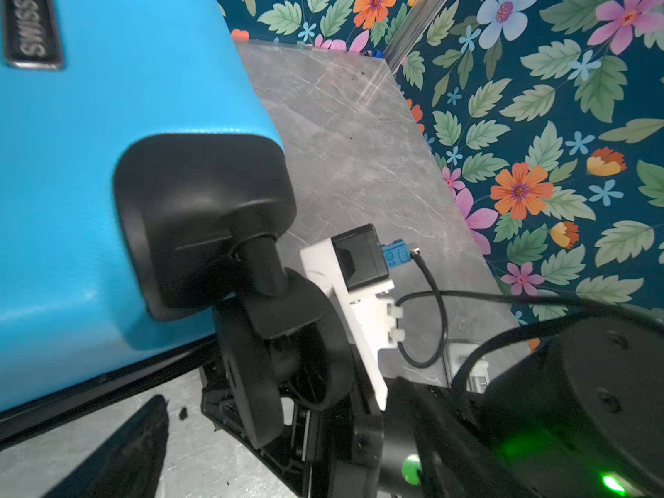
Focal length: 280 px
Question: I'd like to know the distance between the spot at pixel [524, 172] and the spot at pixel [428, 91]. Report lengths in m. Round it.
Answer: 0.23 m.

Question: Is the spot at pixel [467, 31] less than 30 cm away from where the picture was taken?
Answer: No.

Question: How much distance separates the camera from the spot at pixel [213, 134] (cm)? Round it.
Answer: 11 cm.

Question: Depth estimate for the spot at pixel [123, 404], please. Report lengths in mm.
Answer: 219 mm.

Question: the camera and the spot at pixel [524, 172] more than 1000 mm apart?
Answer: No.

